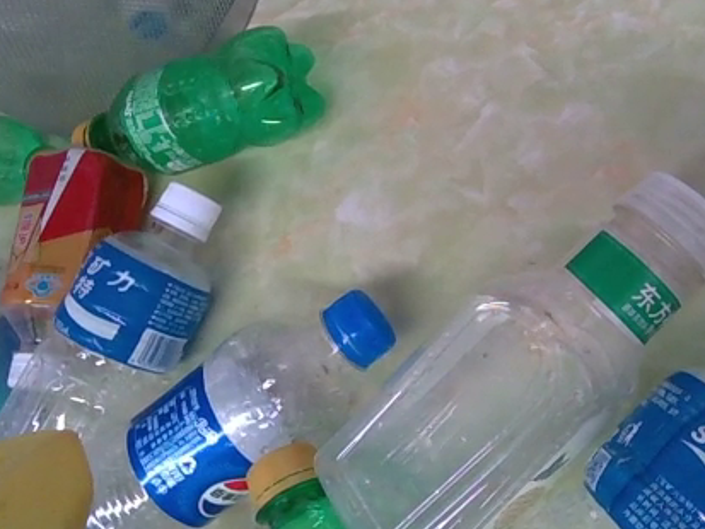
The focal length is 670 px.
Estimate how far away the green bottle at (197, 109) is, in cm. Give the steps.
Real size ≈ 5.6 cm
Opposite edges: (178, 61), (218, 159)
Size in pixels = √((218 − 178)² + (159 − 61)²) = 106 px
Depth = focal length × real size / size in pixels = 670 × 5.6 / 106 = 35.4 cm
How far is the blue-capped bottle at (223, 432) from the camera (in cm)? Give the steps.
Real size ≈ 4.6 cm
Opposite edges: (185, 378), (248, 467)
Size in pixels = √((248 − 185)² + (467 − 378)²) = 109 px
Depth = focal length × real size / size in pixels = 670 × 4.6 / 109 = 28.3 cm
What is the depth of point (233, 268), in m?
0.361
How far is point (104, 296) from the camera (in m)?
0.307
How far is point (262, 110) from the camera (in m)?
0.341
